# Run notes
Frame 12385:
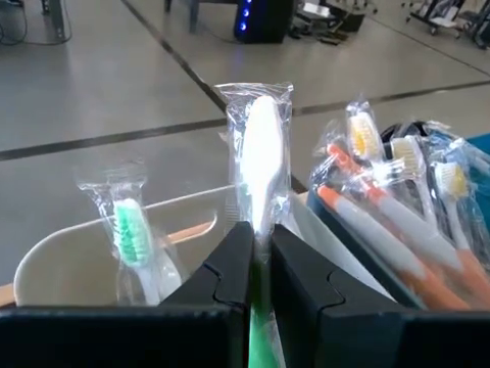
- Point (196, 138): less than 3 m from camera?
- Yep.
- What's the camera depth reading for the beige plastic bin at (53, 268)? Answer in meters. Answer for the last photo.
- Close to 0.12 m.
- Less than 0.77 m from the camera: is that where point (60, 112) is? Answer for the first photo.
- Nope.
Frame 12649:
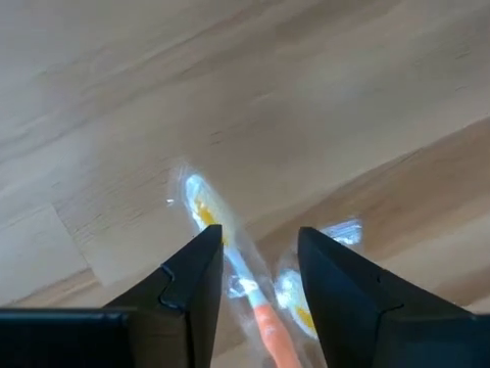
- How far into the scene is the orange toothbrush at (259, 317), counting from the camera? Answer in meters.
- About 0.15 m from the camera.
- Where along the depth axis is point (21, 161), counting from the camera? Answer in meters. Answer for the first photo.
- Approximately 1.44 m.
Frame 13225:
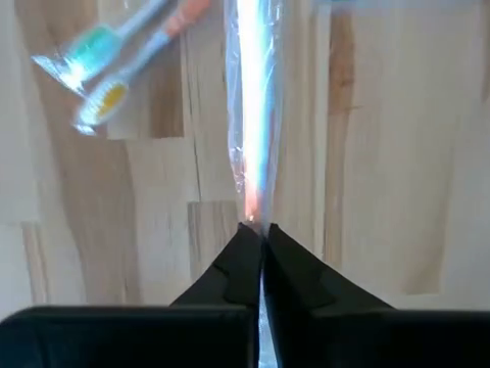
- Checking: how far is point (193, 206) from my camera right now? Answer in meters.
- The camera is 0.20 m from point (193, 206).
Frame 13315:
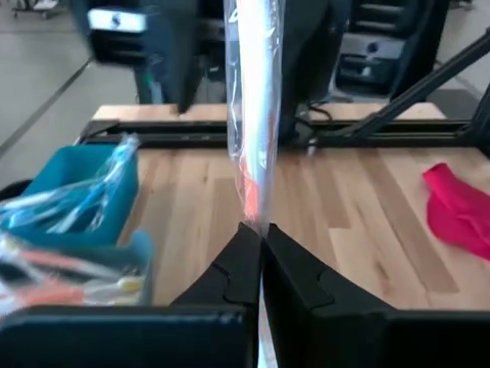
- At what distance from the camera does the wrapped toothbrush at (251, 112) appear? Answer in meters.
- Roughly 0.09 m.
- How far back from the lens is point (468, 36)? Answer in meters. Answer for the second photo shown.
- The depth is 0.14 m.
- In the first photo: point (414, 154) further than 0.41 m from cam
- Nope.
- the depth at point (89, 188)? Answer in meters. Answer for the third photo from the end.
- Somewhere near 0.13 m.
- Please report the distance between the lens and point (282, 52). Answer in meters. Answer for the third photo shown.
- 0.19 m.
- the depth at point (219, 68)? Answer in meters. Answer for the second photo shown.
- That's 0.13 m.
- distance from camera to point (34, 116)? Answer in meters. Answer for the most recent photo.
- Roughly 2.51 m from the viewpoint.
